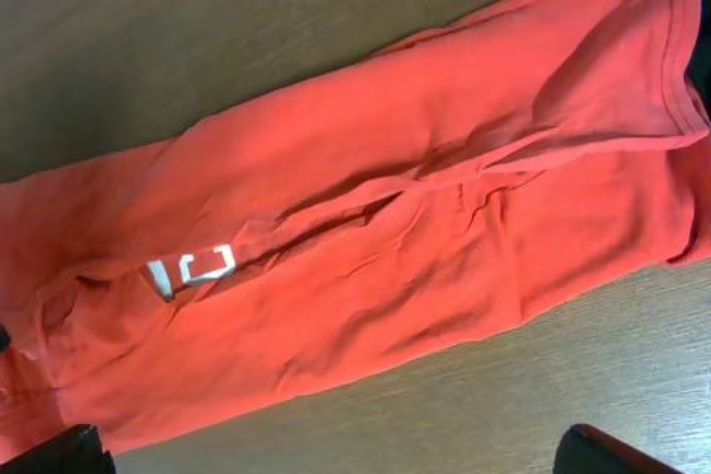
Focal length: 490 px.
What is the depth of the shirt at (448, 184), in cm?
37.4
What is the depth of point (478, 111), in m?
0.35
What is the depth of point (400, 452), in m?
0.37
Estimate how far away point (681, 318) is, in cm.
31.5
